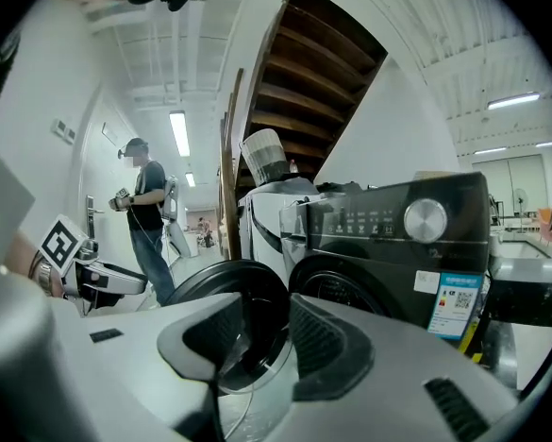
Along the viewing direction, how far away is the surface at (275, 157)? Looking through the camera, the surface at (275, 157) is about 4 ft away.
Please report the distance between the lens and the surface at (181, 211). In camera coordinates, the surface at (181, 211) has a depth of 13 ft.
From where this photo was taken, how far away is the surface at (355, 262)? From where the picture was taken, the surface at (355, 262) is about 1 ft away.
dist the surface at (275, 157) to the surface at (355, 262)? The distance of the surface at (275, 157) from the surface at (355, 262) is about 3 ft.
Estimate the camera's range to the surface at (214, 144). The picture puts the surface at (214, 144) at a depth of 9 ft.
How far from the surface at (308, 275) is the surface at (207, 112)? Measured in 3D, the distance from the surface at (207, 112) to the surface at (308, 275) is 8 ft.
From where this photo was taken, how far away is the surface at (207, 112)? The distance from the camera to the surface at (207, 112) is 6 ft.
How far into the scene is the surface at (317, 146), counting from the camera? By my estimate, the surface at (317, 146) is 6 ft from the camera.
